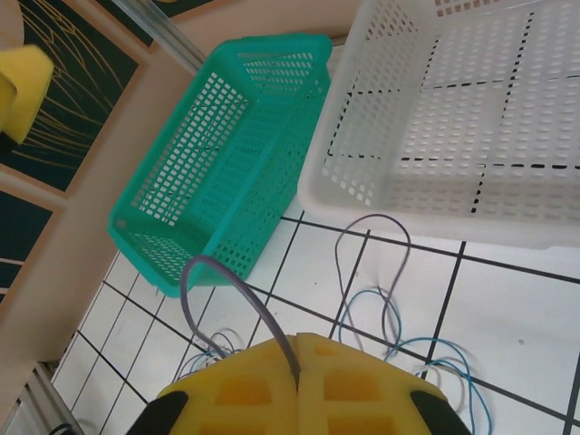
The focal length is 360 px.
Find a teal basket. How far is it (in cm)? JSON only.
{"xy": [212, 188], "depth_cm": 59.5}
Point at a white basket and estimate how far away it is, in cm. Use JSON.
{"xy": [448, 133], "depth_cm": 38.7}
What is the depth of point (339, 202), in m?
0.353
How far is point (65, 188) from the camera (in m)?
0.690
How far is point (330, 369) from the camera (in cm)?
7.1
